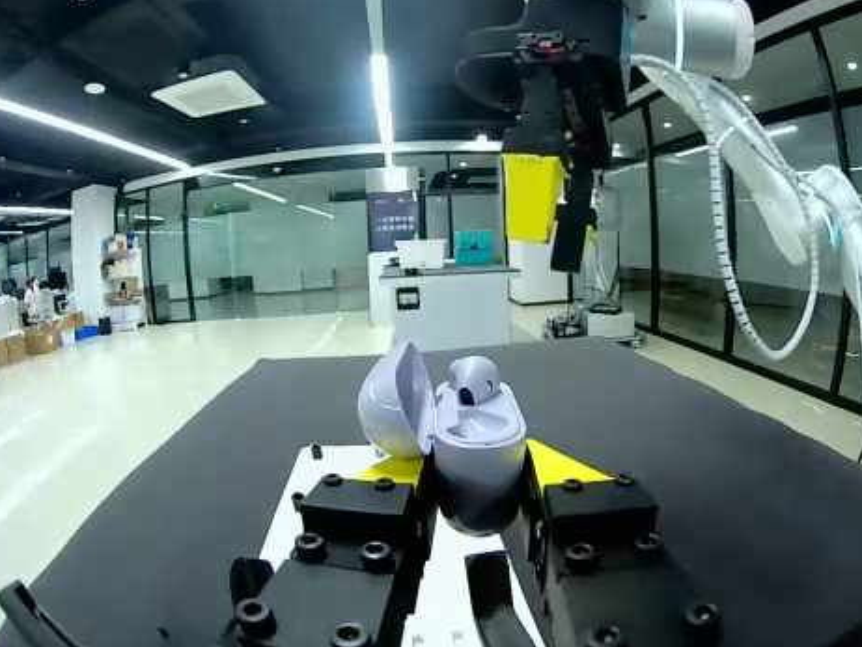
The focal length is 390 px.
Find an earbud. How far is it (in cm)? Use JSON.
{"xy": [474, 379], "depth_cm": 11.1}
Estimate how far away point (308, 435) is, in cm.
39.4
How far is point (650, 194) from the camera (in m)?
3.252
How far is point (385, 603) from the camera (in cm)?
5.2
